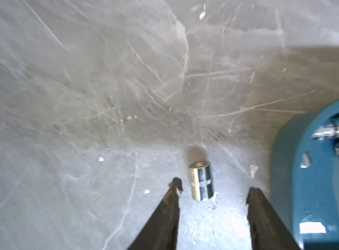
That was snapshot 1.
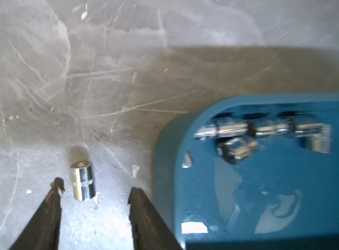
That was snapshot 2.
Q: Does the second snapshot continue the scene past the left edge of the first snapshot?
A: no
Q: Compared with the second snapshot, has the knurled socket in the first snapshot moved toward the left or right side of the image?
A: right
